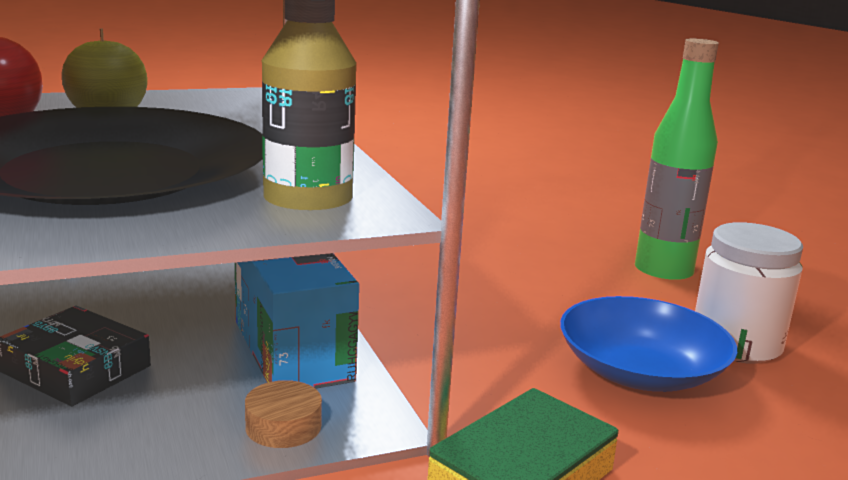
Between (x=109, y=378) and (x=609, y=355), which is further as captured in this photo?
(x=609, y=355)

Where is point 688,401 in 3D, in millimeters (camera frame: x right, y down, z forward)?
(200, 122, 670)

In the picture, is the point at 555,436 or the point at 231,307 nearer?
the point at 555,436

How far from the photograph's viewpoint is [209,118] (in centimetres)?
67.7

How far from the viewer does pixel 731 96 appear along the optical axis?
177.1cm

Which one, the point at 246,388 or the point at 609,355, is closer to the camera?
the point at 246,388

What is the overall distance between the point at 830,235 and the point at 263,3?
6.802ft

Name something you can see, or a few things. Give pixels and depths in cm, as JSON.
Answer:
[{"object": "jar", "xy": [751, 287], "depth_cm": 70.2}, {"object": "cylinder", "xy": [283, 414], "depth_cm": 57.4}]

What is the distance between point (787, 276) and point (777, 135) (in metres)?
0.864

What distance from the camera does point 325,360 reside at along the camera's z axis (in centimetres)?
63.8

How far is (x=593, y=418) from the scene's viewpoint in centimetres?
58.2

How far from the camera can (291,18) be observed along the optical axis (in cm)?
52.5

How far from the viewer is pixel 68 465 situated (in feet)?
1.788

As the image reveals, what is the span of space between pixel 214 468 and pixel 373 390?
13.7cm

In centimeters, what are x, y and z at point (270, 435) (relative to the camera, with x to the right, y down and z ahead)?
(-9.9, 12.6, 57.1)

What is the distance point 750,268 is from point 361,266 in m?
0.364

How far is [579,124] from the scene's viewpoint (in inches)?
58.23

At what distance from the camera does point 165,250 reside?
1.573 feet
